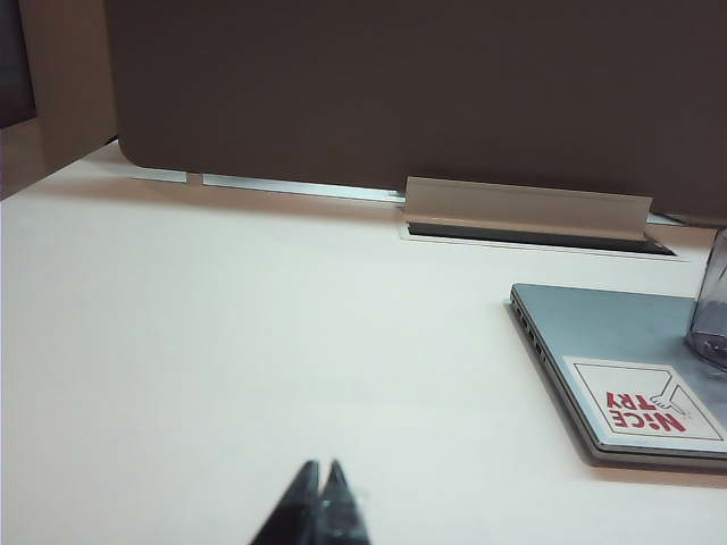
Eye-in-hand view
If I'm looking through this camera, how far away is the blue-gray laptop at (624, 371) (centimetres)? 40.7 cm or so.
